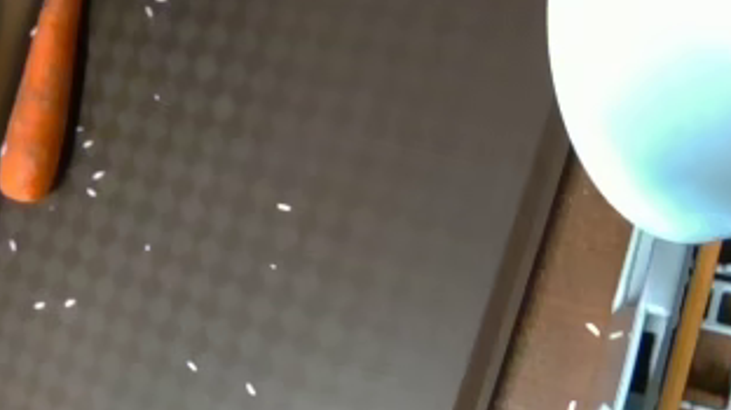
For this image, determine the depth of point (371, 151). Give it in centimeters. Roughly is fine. 36 cm
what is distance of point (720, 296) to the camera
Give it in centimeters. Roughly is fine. 29 cm
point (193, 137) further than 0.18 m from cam yes
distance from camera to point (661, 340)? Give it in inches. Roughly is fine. 9 in
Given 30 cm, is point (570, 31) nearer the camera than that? yes
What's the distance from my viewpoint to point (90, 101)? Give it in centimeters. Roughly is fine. 41 cm
